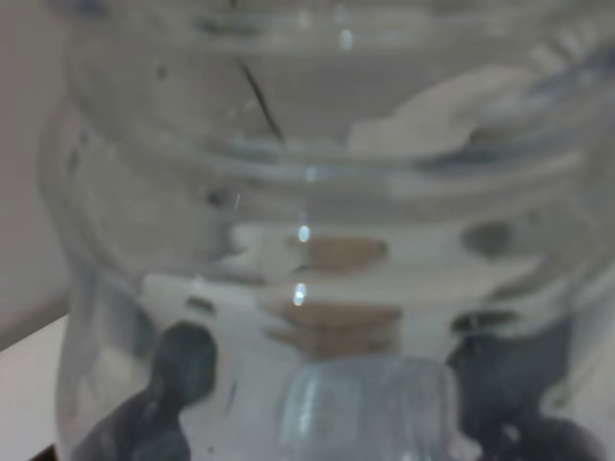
the point at (45, 352) camera distance: 14.5 inches
